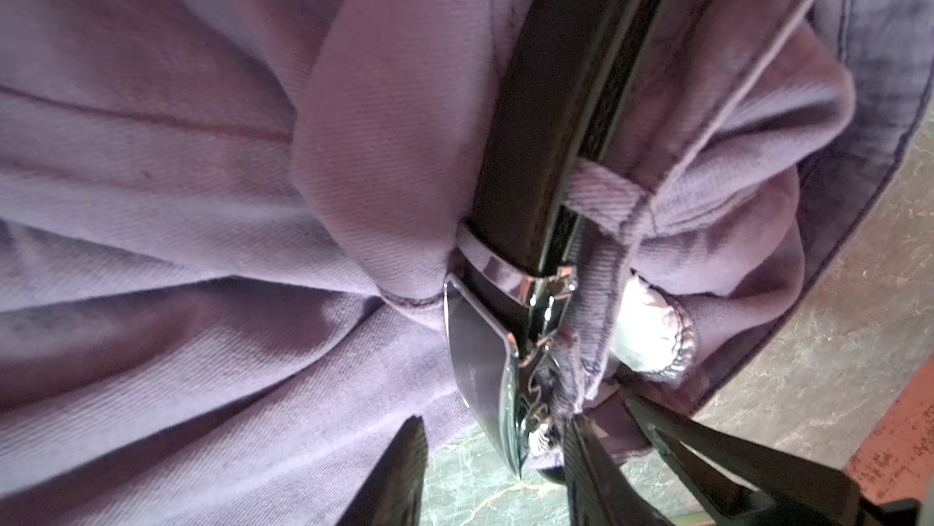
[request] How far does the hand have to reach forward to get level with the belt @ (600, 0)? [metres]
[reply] About 0.022 metres.
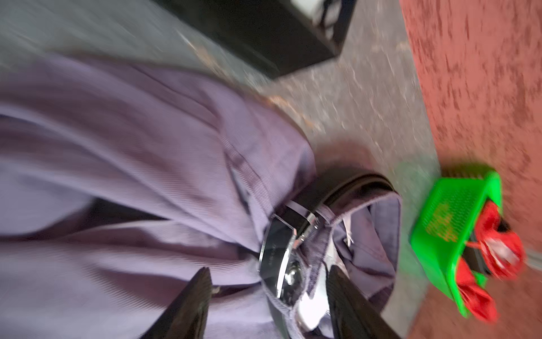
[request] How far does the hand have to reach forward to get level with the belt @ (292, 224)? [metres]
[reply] About 0.083 metres.
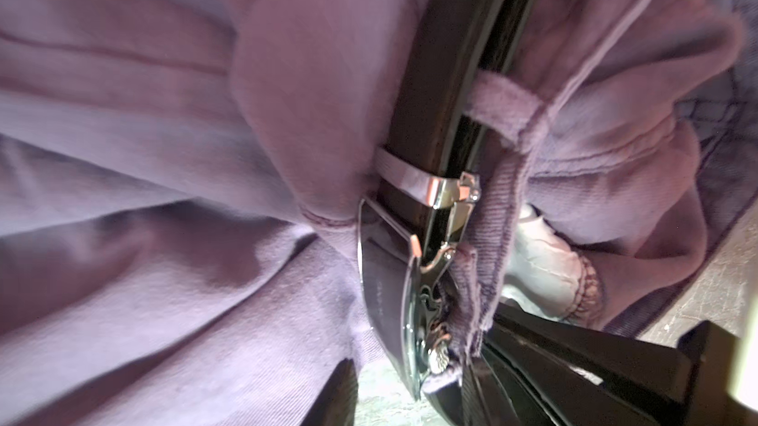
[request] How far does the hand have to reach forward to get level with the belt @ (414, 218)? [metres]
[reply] About 0.014 metres.
